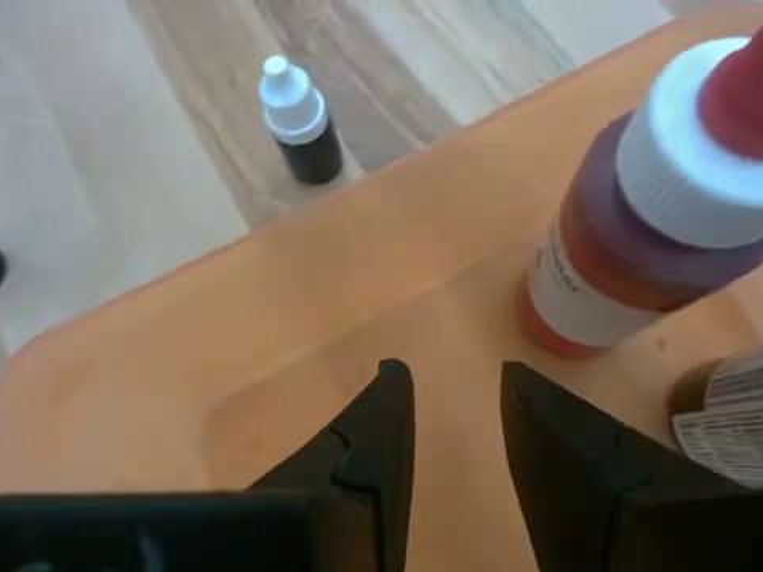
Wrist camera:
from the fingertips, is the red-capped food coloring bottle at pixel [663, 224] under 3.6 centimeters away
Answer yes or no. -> no
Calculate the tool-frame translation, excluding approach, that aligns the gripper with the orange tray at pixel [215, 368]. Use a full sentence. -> To line the gripper up with the orange tray at pixel [215, 368] in its own frame, it should move 7.1 centimeters to the left and 2.4 centimeters down.
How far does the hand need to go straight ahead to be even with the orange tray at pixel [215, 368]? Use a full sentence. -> Along the tool axis, the orange tray at pixel [215, 368] sits beyond the tool tip by 4.8 centimeters.
